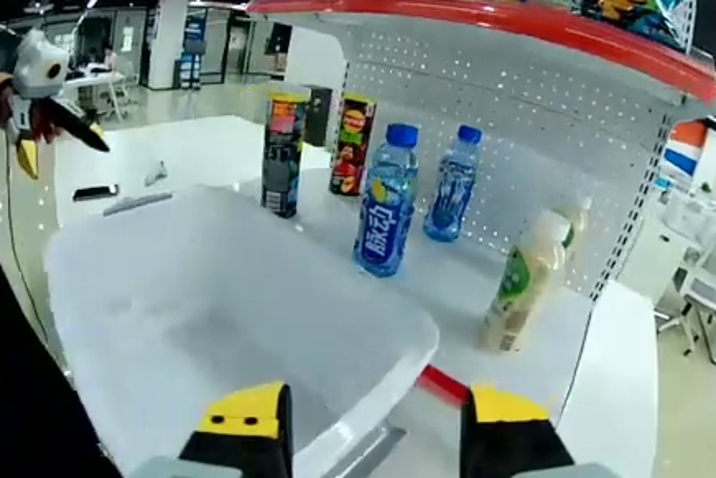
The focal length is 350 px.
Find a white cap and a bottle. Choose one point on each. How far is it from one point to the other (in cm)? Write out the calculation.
White cap: at (552, 226), depth: about 33.9 cm
Bottle: at (456, 173), depth: about 57.2 cm
Offset in the image plane: about 10.1 cm
Depth offset = 57.2 - 33.9 = 23.3 cm
Distance = sqrt(offset in the image plane^2 + depth offset^2) = sqrt(10.1^2 + 23.3^2) = 25.4 cm
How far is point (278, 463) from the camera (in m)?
0.06
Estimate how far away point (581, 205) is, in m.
0.46
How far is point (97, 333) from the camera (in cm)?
36.0
